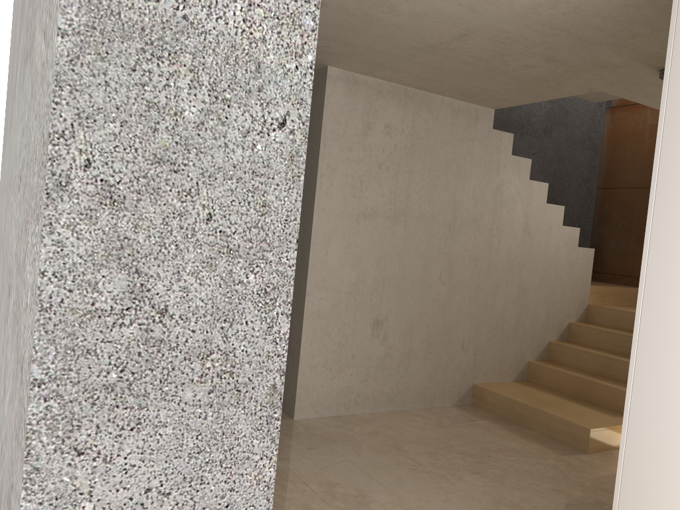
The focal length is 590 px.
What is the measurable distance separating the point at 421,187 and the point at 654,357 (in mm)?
2704

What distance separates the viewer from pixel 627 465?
213 centimetres

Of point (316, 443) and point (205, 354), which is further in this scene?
point (316, 443)

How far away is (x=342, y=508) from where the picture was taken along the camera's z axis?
2.92 meters

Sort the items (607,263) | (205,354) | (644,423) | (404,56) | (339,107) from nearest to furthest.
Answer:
(205,354)
(644,423)
(404,56)
(339,107)
(607,263)

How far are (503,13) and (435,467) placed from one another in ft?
8.42

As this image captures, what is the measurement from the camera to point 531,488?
3391 millimetres

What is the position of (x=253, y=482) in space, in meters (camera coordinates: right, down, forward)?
(-0.08, 0.20, 0.51)

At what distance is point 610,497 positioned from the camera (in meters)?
3.37

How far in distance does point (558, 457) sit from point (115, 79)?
13.6ft

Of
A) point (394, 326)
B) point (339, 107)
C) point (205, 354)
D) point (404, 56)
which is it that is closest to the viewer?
point (205, 354)

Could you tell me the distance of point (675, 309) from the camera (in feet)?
6.63

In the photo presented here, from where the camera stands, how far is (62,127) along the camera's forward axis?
0.41 metres

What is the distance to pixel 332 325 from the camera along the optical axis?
14.0 feet

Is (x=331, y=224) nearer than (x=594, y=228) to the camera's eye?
Yes

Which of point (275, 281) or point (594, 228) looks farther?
point (594, 228)

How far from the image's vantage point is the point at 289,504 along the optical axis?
2.90m

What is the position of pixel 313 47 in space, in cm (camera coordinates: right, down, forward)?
(-2, -18, 51)

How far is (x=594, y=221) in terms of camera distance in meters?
6.87

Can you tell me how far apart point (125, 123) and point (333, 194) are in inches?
149

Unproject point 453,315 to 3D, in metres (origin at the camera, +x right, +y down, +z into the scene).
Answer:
(0.94, 0.50, 4.87)

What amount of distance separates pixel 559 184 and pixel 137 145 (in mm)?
6679

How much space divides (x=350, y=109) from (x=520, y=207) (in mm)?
1889
